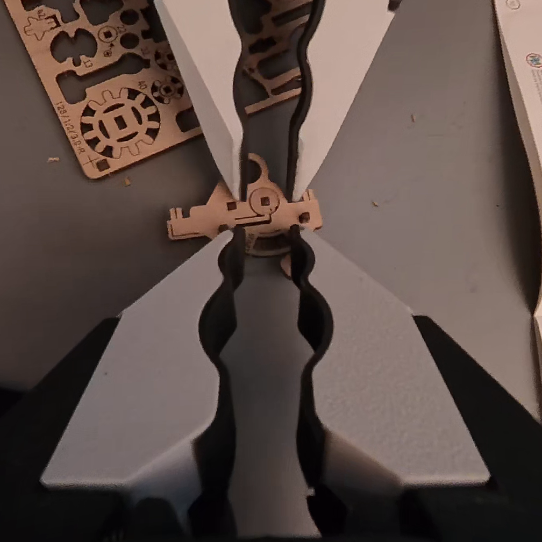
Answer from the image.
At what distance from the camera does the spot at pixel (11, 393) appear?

14.7 cm from the camera.

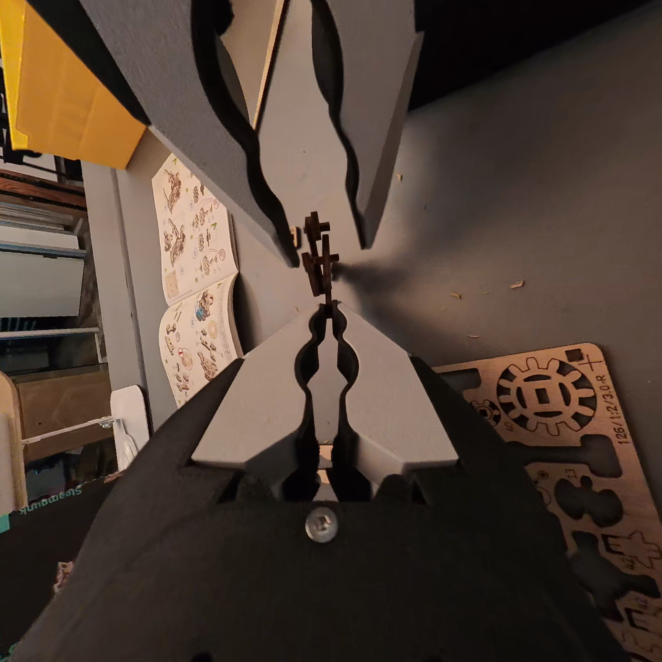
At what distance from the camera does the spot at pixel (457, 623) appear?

4.0 cm from the camera.

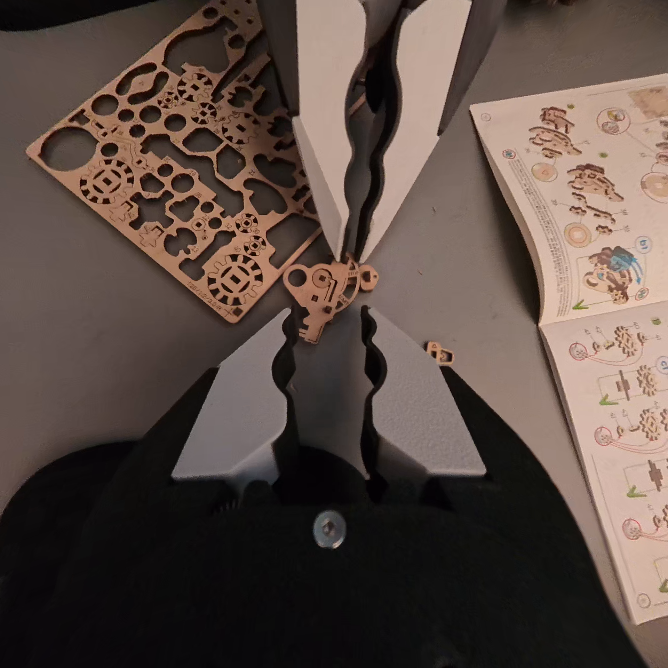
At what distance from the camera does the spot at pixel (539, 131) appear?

17.9 cm from the camera.

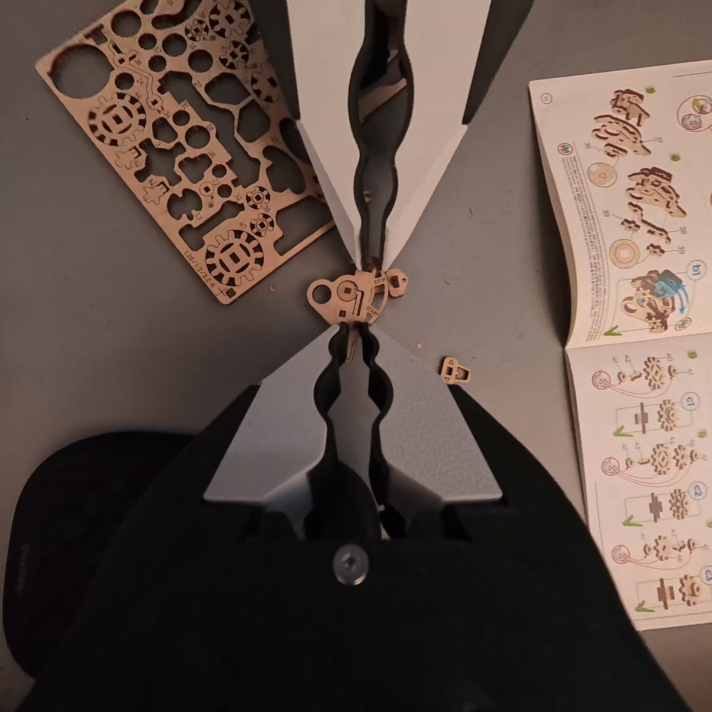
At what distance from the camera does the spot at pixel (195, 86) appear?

16.3 cm from the camera.

